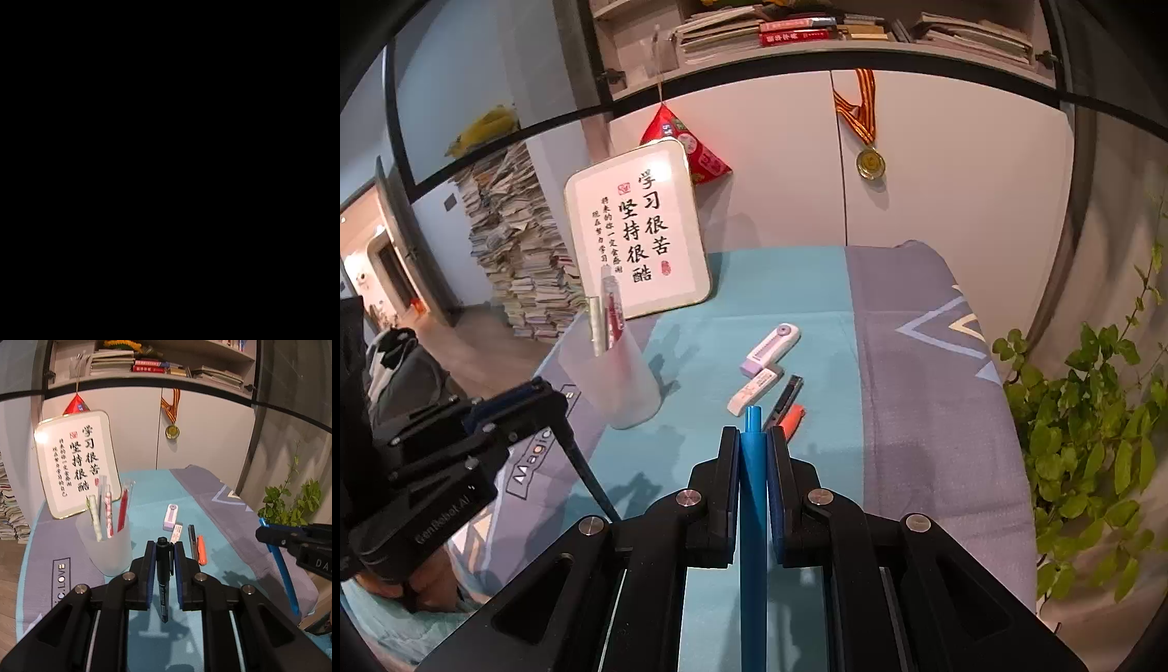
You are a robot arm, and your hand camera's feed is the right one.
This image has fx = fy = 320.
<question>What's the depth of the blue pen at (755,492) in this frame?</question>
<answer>The depth is 9.8cm.</answer>
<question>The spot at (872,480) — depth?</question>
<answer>22.0cm from the camera.</answer>
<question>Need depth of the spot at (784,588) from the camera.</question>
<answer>The camera is 17.3cm from the spot at (784,588).</answer>
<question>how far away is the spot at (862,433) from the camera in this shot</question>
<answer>It's 25.2cm away.</answer>
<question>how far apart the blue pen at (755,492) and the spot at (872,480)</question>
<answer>My estimate is 16.2cm.</answer>
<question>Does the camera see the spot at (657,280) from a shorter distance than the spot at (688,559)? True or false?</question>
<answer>False.</answer>
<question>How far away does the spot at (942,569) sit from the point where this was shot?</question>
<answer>Maybe 4.5cm.</answer>
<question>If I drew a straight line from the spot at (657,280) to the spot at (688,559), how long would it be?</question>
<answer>About 40.5cm, straight-line.</answer>
